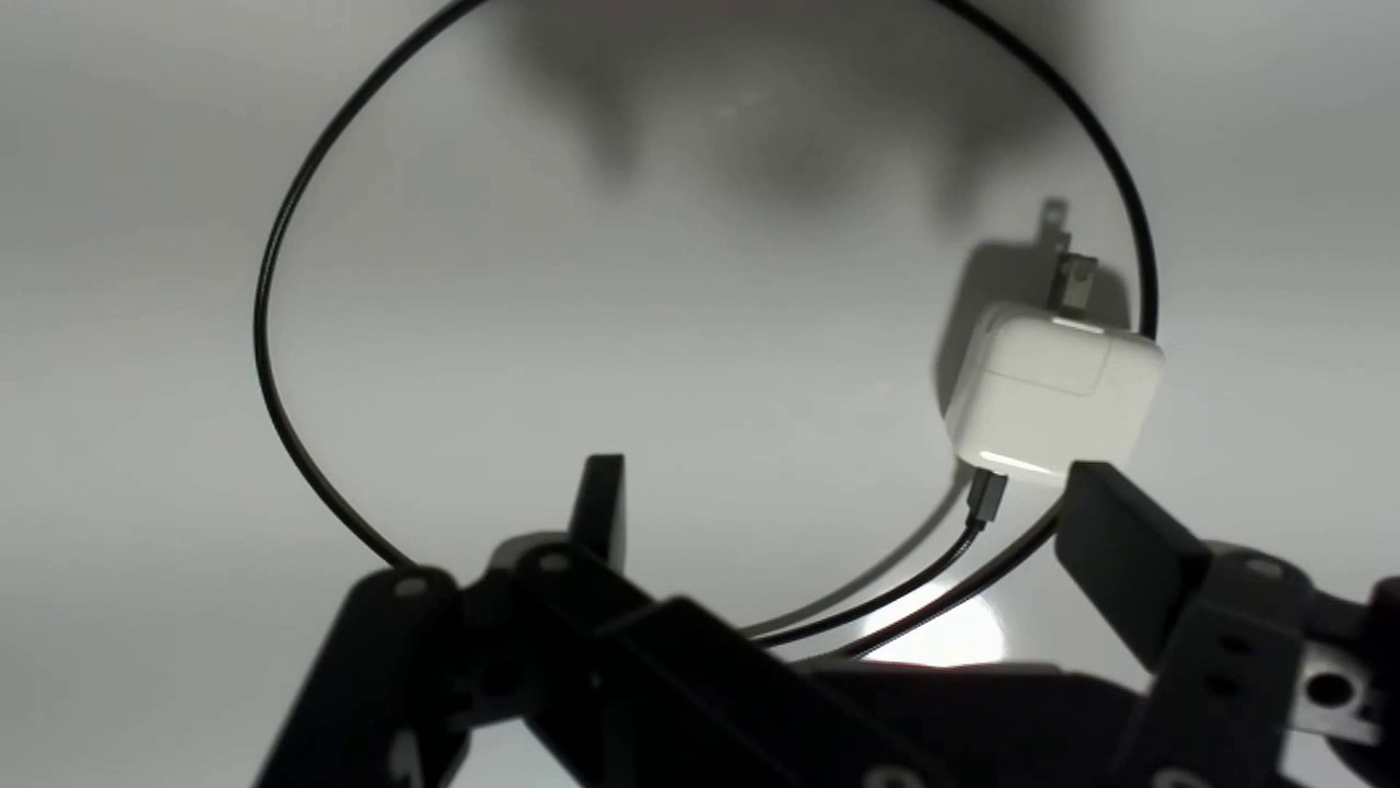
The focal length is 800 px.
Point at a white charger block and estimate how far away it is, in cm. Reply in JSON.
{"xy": [1057, 379], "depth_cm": 21.4}
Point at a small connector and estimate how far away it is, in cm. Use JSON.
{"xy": [989, 483], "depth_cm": 23.5}
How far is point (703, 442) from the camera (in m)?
0.266
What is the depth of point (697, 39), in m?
0.236
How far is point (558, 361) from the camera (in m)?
0.267
